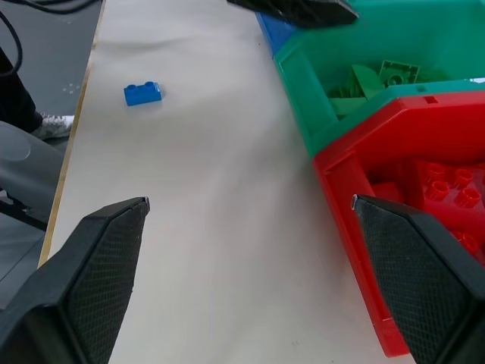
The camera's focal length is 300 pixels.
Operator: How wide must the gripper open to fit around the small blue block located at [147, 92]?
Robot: 1.6 cm
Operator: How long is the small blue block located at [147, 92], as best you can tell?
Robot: 3.1 cm
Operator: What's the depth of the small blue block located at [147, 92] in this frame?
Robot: 27.8 cm
